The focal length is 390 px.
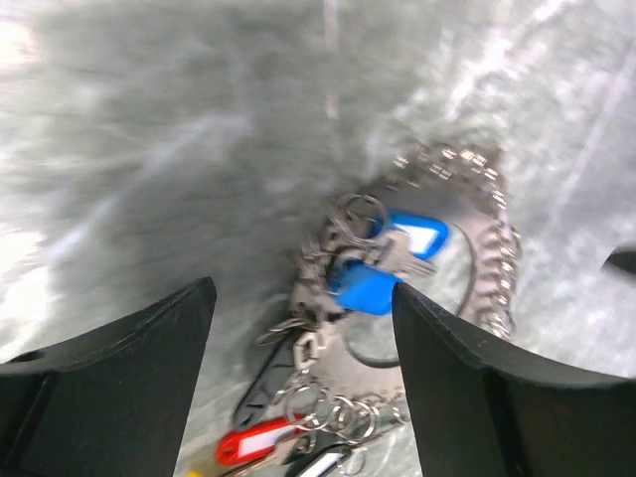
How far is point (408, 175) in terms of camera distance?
0.176 meters

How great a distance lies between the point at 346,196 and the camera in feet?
0.545

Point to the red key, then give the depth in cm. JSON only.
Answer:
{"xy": [250, 443], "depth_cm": 19.4}

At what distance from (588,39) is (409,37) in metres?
0.111

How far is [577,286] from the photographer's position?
28.2cm

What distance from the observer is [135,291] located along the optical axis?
142 mm

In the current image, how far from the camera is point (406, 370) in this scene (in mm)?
122

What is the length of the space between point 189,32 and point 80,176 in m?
0.056

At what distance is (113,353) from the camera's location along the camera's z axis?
78mm

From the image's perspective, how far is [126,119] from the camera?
120 mm

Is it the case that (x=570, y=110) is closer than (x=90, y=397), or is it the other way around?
(x=90, y=397)

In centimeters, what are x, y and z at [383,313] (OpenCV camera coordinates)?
(3.3, 3.7, 19.6)

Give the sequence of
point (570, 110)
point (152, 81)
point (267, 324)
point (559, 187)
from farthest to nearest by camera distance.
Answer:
point (559, 187)
point (570, 110)
point (267, 324)
point (152, 81)

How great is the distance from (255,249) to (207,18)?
0.082 meters

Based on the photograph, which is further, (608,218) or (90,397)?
(608,218)

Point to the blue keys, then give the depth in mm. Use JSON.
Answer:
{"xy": [371, 287], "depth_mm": 179}

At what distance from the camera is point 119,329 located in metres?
0.092

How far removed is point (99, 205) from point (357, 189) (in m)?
0.098

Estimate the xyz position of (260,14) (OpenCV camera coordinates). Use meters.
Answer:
(-0.018, -0.074, 0.126)
